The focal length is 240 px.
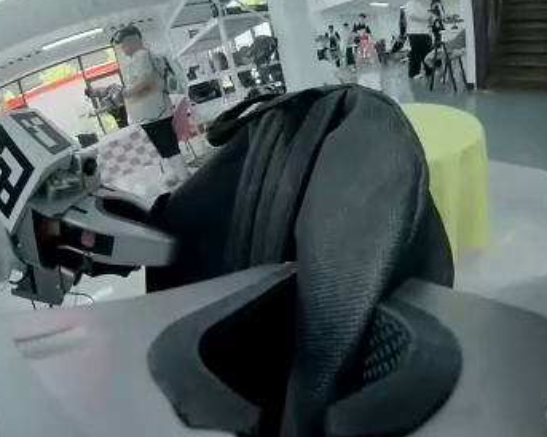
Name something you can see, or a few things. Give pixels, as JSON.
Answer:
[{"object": "bag", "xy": [311, 166]}]

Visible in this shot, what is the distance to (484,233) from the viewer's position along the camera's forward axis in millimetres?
657

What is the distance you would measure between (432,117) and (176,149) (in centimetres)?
210.8

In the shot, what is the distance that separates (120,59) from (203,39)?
4789 millimetres

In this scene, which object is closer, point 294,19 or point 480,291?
point 480,291

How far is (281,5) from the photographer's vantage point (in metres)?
1.357

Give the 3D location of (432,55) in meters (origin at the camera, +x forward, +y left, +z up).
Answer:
(2.113, -2.012, 1.956)

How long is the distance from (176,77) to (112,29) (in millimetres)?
4952

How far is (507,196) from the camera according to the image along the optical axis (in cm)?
83.7

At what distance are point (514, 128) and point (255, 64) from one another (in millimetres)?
2167

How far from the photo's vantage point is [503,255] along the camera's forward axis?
27.15 inches

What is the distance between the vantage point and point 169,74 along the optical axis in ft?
6.180

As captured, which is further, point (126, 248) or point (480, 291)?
point (480, 291)

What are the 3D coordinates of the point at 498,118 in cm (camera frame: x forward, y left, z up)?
(135.8, -187.3, 70.2)

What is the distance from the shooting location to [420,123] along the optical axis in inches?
26.23

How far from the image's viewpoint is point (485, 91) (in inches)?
73.36

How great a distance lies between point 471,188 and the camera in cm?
53.0

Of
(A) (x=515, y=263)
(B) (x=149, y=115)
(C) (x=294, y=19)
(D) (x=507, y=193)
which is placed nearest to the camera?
(A) (x=515, y=263)
